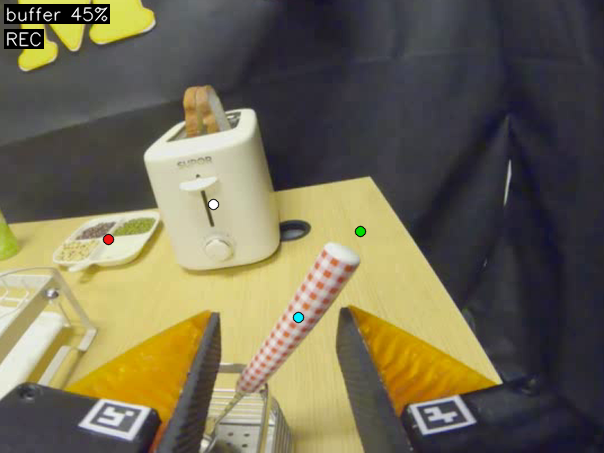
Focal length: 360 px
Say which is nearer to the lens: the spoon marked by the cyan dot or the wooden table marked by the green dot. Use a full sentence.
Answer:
In the comparison between the spoon marked by the cyan dot and the wooden table marked by the green dot, the closer to the camera is the spoon.
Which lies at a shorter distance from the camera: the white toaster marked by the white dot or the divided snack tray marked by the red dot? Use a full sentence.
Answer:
In the depth comparison of the white toaster marked by the white dot and the divided snack tray marked by the red dot, the closer one is the white toaster.
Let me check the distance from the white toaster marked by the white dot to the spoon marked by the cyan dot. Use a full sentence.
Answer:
The 3D distance between the white toaster marked by the white dot and the spoon marked by the cyan dot comes to 279 millimeters.
